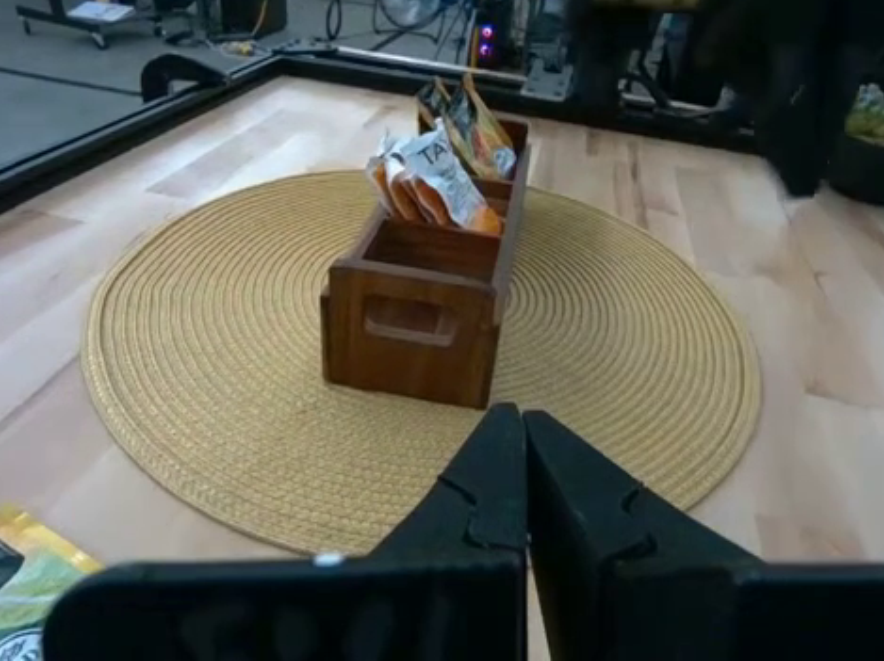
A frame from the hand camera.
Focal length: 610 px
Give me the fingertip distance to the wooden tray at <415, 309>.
About 17.8 cm from the wooden tray at <415, 309>.

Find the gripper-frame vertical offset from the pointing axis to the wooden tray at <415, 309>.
Shift 3.3 cm down.

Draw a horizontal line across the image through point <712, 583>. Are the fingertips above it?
Yes.

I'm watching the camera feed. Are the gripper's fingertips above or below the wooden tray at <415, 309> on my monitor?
The gripper's fingertips appear below the wooden tray at <415, 309> in the image.

